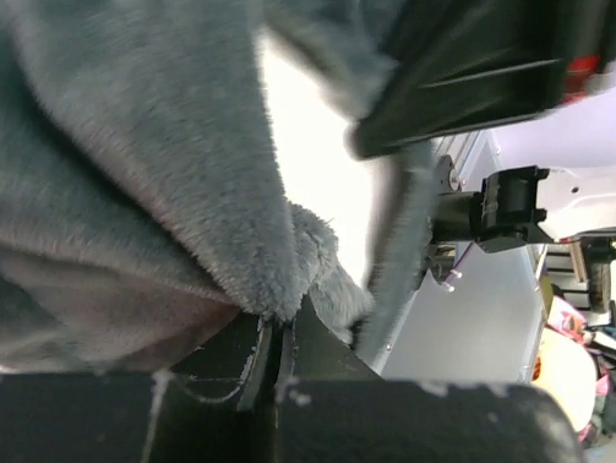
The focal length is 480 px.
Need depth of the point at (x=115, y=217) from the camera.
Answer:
~114 mm
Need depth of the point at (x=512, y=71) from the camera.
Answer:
~179 mm
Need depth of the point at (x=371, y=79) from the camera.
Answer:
~179 mm
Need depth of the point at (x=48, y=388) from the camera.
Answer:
~32 mm
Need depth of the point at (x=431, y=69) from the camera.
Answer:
~173 mm
